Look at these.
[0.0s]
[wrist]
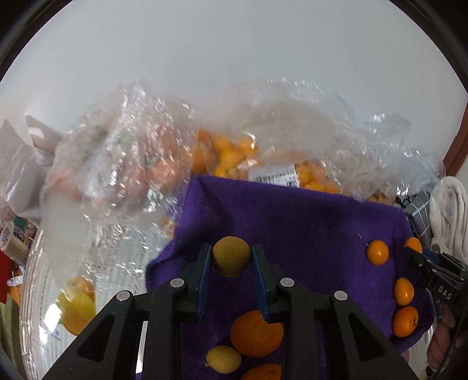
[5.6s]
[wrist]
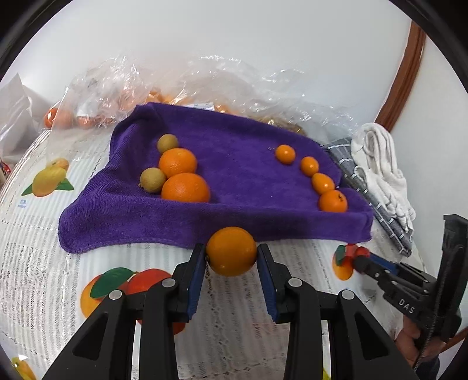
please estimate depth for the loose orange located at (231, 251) around 4.2 inches
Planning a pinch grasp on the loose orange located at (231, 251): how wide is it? around 1.3 inches
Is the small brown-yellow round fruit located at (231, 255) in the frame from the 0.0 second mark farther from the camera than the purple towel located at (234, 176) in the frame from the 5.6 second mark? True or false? false
